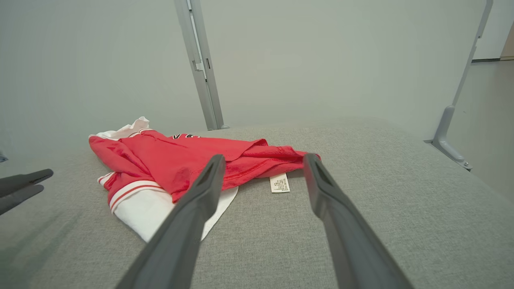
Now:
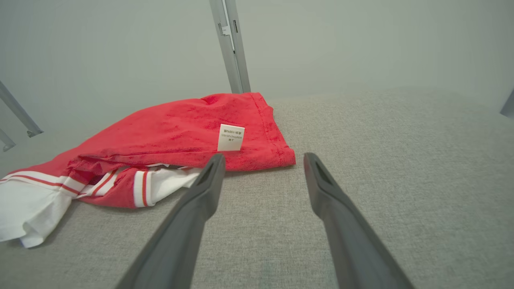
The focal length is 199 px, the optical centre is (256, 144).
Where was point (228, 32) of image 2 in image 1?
[201, 68]
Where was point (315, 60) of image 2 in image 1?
[279, 92]
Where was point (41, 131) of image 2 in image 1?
[7, 158]
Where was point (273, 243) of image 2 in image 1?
[231, 239]
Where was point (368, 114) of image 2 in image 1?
[313, 138]
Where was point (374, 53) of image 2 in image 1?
[327, 86]
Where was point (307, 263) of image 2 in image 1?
[256, 251]
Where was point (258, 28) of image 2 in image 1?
[228, 65]
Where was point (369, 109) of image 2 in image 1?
[314, 135]
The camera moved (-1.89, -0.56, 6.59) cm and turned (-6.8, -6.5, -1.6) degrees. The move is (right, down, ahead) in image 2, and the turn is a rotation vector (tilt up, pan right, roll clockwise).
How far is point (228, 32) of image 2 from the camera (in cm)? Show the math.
In image 1: (201, 68)
Lens distortion: small
Corrected for the turn = (201, 68) rotated by (6.8, 6.5, 1.6) degrees = (225, 41)
Disparity in y = 41 - 32 = 9 px, too small to triangulate
Depth ≈ 63.0 cm
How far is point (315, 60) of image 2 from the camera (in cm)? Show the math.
In image 1: (279, 92)
Lens distortion: small
Corrected for the turn = (279, 92) rotated by (6.8, 6.5, 1.6) degrees = (306, 65)
Disparity in x = 306 - 315 = -9 px, too small to triangulate
Depth ≈ 66.1 cm
